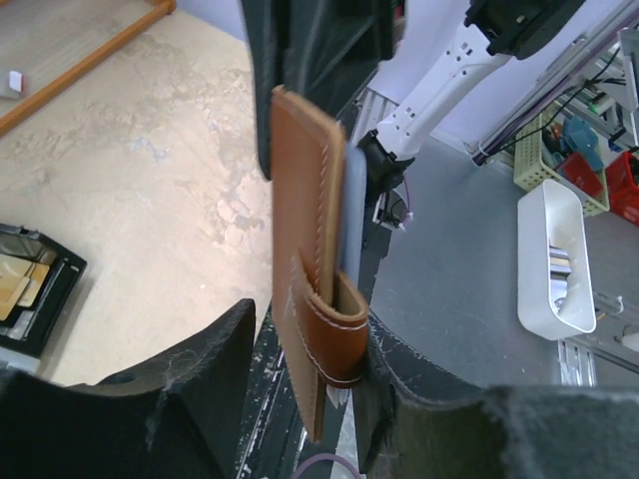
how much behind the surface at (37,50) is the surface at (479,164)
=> 28.4 cm
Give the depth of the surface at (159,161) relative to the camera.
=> 60.5 cm
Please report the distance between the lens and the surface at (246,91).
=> 74.0 cm
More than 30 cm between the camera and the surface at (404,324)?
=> yes
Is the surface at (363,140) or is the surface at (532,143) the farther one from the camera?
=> the surface at (532,143)
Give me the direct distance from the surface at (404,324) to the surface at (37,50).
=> 73.2 cm
